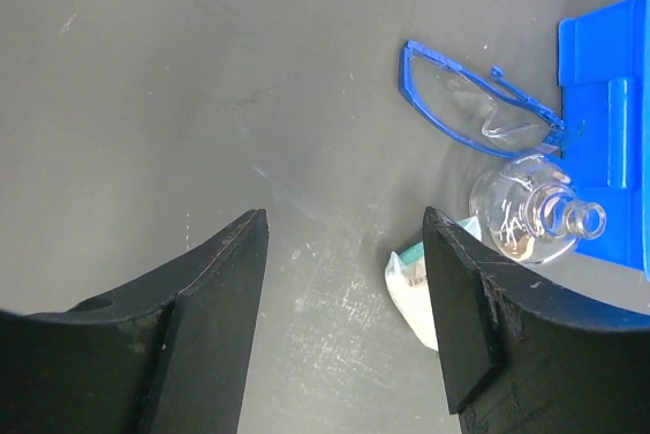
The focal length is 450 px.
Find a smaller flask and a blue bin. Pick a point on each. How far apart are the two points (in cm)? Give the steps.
Smaller flask: pixel (524, 202), depth ≈ 28.9 cm
Blue bin: pixel (635, 156), depth ≈ 29.4 cm
Gap in the image plane ≈ 8.2 cm
Depth gap = 29.4 - 28.9 = 0.5 cm
Straight-line distance = √(gap in the image plane² + depth gap²) = √(8.2² + 0.5²) = 8.2 cm
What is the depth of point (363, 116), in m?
0.32
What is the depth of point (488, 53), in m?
0.34
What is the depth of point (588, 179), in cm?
34.0
